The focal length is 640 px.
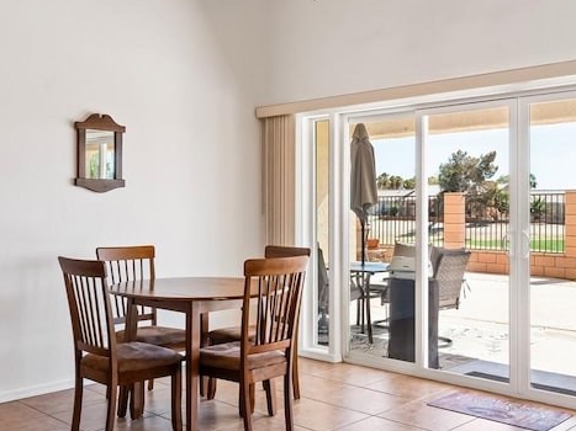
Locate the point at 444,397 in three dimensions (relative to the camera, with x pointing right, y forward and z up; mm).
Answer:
(1052, 4335, -1223)

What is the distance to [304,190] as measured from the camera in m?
5.67

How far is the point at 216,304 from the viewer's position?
3484 mm

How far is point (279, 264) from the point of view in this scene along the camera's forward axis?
11.2 ft

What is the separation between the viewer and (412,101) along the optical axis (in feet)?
15.8

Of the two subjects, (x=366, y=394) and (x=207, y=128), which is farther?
(x=207, y=128)

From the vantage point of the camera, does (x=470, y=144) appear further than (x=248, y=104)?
No

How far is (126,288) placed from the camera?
3789mm

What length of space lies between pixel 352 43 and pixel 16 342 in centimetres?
335

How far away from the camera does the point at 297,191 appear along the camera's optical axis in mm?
5599

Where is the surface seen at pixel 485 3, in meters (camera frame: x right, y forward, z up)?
(1.32, 4.31, 1.43)

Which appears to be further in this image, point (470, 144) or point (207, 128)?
point (207, 128)

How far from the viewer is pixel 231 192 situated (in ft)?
18.4

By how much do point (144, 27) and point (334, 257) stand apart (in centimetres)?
241

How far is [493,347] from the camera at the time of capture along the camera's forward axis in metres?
4.56

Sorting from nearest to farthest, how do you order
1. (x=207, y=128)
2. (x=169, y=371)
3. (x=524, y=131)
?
(x=169, y=371), (x=524, y=131), (x=207, y=128)

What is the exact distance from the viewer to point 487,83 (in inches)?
167

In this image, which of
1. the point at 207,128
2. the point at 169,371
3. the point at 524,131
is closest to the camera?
the point at 169,371

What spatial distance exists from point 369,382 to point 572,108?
2341mm

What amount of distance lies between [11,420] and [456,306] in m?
3.10

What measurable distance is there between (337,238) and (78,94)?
7.71ft

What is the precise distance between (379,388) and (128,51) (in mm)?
3111

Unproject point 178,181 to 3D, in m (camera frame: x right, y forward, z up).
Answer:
(-0.90, 5.21, 0.28)
